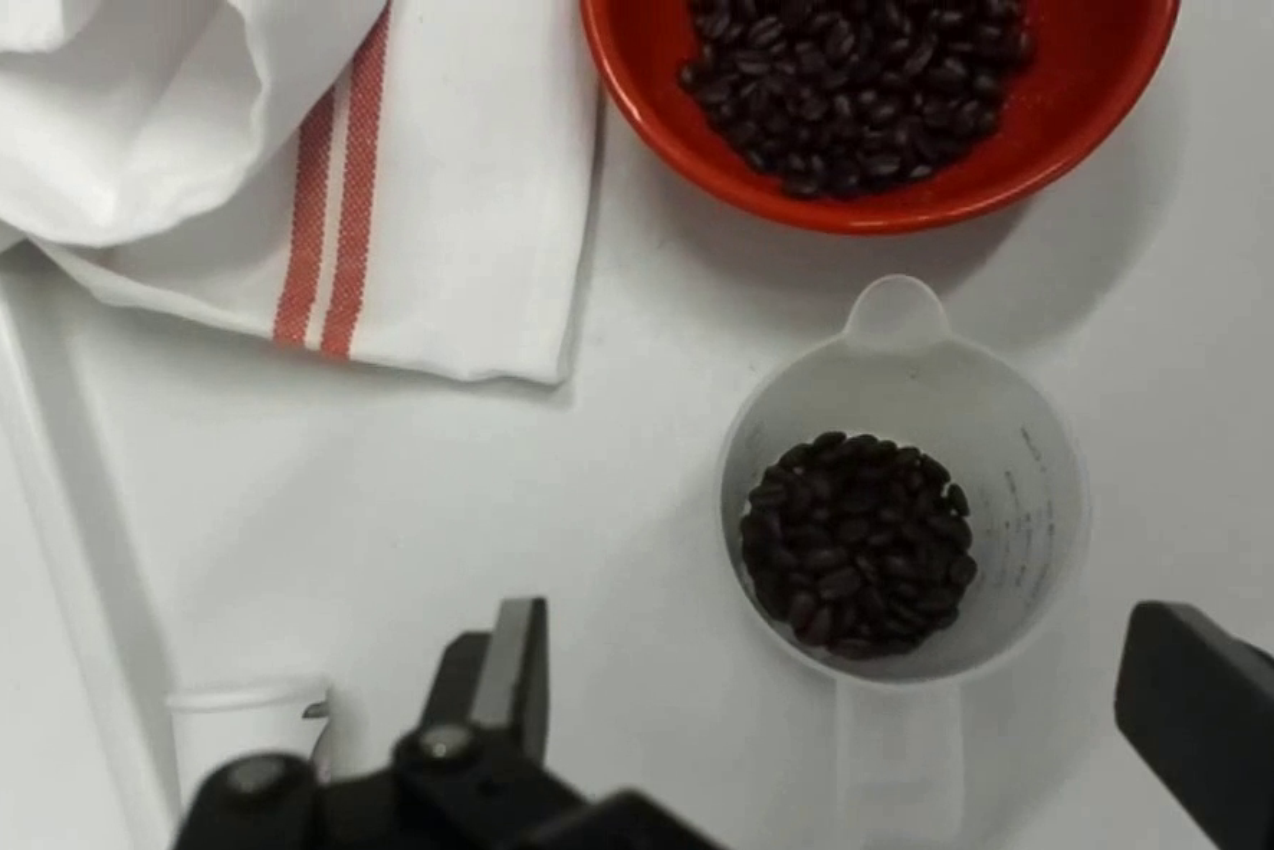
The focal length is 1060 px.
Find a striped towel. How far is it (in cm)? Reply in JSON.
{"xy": [332, 210], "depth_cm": 34.2}
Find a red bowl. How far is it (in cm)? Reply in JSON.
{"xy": [1073, 117], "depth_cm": 30.2}
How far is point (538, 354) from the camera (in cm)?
33.7
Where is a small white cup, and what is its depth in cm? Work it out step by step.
Pixel: (236, 721)
Endpoints: (175, 748), (327, 726)
Span in pixels = √((327 - 175)² + (748 - 726)²) = 154 px
Physical span ≈ 4.3 cm
Depth = focal length × physical span / span in pixels = 1060 × 4.3 / 154 = 29.6 cm
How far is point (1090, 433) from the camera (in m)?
0.322
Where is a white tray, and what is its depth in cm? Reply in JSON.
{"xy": [1266, 296], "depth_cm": 32.2}
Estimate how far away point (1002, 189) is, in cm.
28.8
